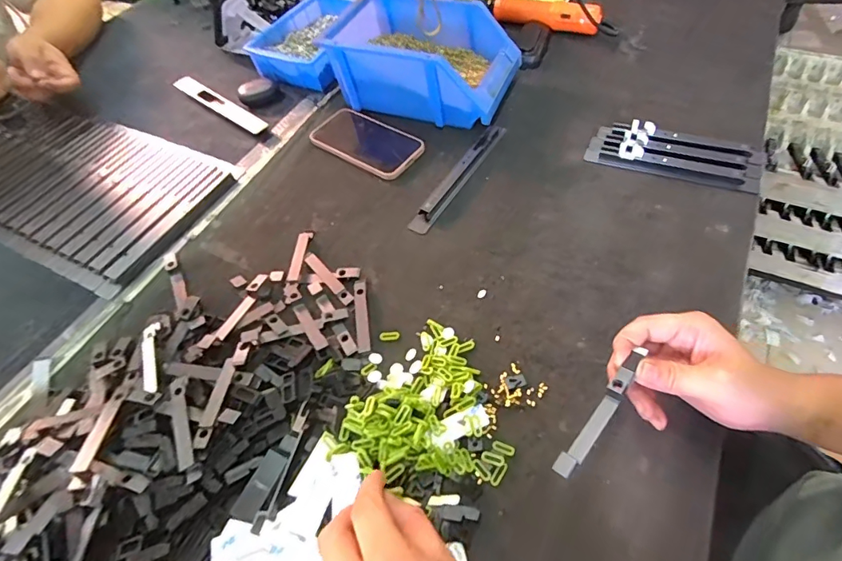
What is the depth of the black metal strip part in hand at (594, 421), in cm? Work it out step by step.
Edge pixels: (646, 349), (559, 475)
True size across the line of sight: about 11.4 cm
Size in pixels = sqrt((646 - 559)^2 + (475 - 349)^2) = 153 px
Focal length: about 460 px
Depth = focal length * true size / size in pixels = 460 * 11.4 / 153 = 34.3 cm
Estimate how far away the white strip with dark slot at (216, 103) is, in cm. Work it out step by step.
Edge pixels: (178, 79), (265, 131)
True size across the line of sight: about 15.6 cm
Size in pixels = sqrt((265 - 178)^2 + (131 - 79)^2) = 101 px
Depth = focal length * true size / size in pixels = 460 * 15.6 / 101 = 71.0 cm
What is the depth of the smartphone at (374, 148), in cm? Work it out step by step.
Edge pixels: (322, 123), (412, 164)
True size across the line of sight: about 13.8 cm
Size in pixels = sqrt((412 - 322)^2 + (164 - 123)^2) = 99 px
Depth = focal length * true size / size in pixels = 460 * 13.8 / 99 = 64.1 cm
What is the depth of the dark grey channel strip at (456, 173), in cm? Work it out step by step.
Edge pixels: (498, 125), (414, 232)
True size across the line of sight: about 17.6 cm
Size in pixels = sqrt((498 - 414)^2 + (232 - 125)^2) = 136 px
Depth = focal length * true size / size in pixels = 460 * 17.6 / 136 = 59.5 cm
